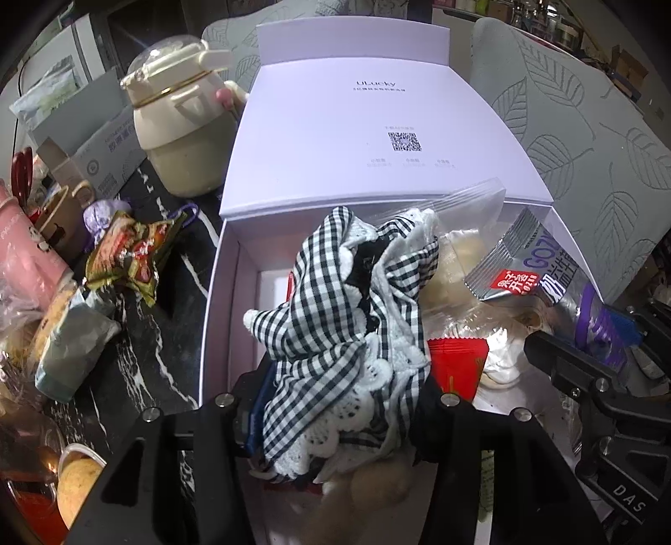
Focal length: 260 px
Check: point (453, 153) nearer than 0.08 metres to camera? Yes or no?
no
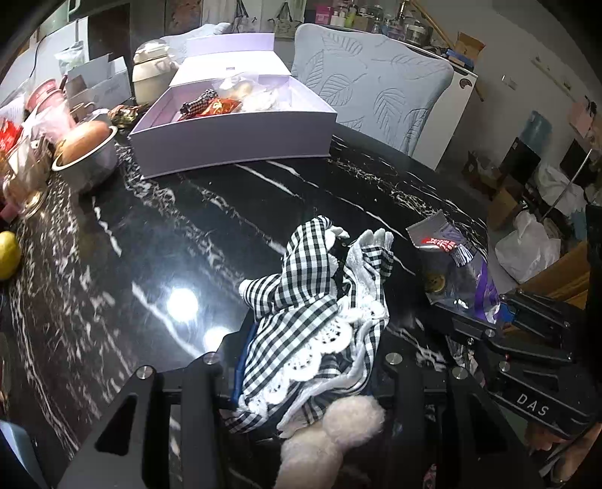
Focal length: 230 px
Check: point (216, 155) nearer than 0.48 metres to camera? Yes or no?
yes
